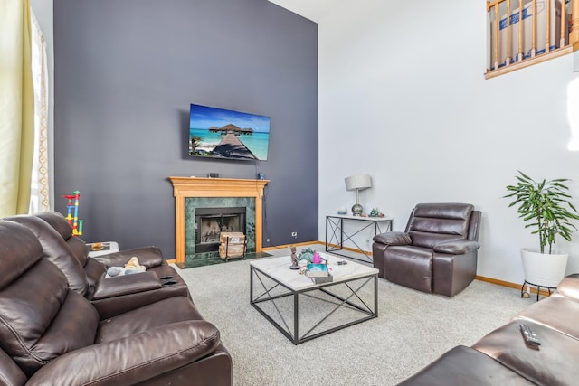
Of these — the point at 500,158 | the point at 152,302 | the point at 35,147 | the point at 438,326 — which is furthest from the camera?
the point at 500,158

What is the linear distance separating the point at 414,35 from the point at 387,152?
1.75 metres

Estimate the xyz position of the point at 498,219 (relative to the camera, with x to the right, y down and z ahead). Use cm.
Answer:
(247, 31, 332)

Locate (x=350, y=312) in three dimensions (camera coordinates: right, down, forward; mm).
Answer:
(551, 1078, 2541)

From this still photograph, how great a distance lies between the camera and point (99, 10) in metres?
3.85

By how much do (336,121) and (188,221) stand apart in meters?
3.29

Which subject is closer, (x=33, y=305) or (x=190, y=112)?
(x=33, y=305)

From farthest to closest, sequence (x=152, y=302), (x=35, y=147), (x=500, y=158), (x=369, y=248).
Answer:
(x=369, y=248)
(x=500, y=158)
(x=35, y=147)
(x=152, y=302)

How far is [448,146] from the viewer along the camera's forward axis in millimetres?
3803

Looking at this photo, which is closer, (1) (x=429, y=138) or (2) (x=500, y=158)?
(2) (x=500, y=158)

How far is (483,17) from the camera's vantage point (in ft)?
11.4

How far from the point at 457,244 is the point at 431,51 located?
9.14 feet

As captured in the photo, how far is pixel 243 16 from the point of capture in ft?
16.5

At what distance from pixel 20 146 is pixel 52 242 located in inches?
39.7

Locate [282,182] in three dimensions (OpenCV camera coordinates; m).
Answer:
(-0.13, -0.21, 5.44)

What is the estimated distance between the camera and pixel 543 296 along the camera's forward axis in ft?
9.57

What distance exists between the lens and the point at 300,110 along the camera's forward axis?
5.72 metres

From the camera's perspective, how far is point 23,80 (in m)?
2.13

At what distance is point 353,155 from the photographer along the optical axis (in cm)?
515

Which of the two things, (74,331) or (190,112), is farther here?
(190,112)

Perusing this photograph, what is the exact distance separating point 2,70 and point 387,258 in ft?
12.3

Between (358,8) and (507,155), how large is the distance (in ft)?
12.0

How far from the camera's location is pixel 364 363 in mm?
1802
